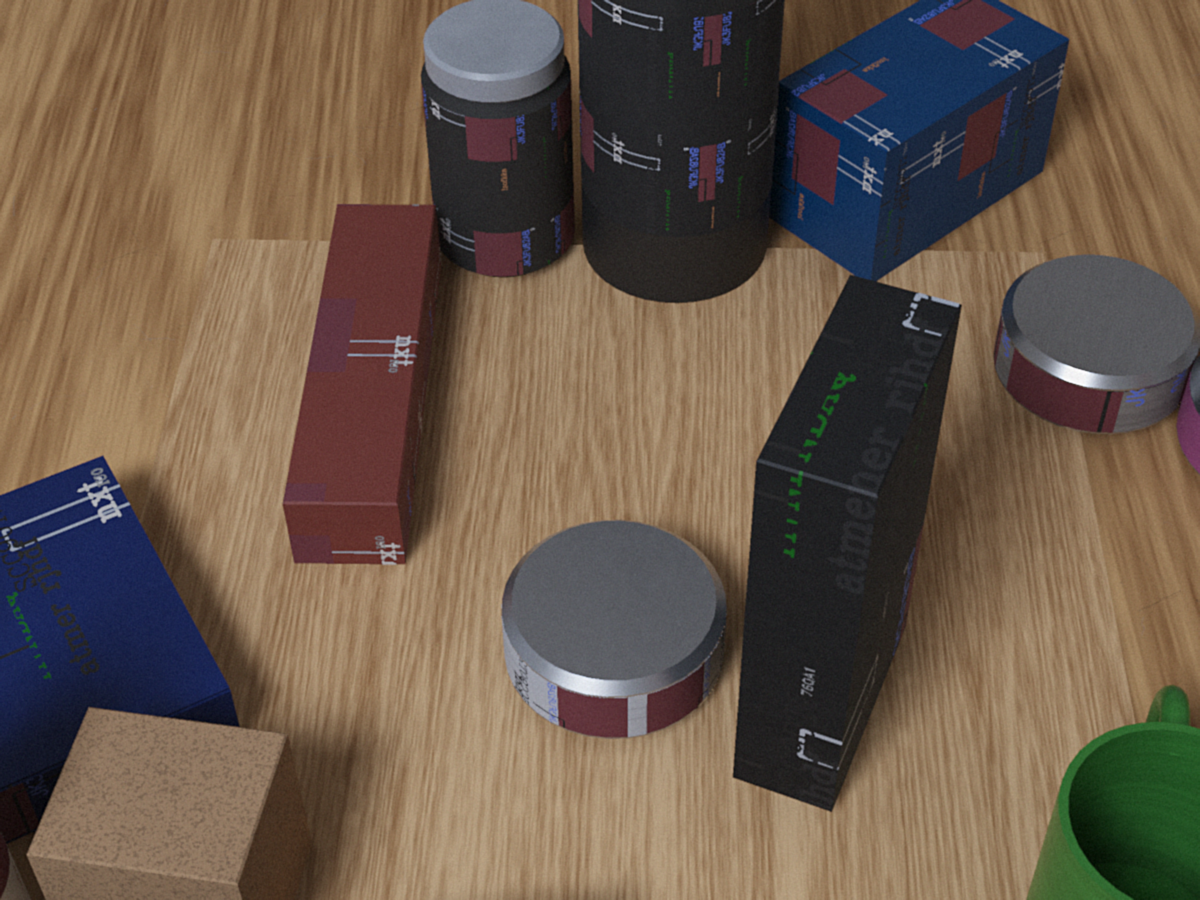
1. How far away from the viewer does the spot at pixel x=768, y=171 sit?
86.0 centimeters
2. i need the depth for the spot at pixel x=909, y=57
87.7 centimeters
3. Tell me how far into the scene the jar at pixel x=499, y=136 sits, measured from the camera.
82.8 centimeters
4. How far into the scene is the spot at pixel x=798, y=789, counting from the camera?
69.2 centimeters
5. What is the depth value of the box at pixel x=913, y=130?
84.0 centimeters
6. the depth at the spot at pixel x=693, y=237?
85.3 centimeters
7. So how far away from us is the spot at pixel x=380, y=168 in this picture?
95.5 centimeters
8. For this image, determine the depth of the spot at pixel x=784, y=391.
84.2 centimeters
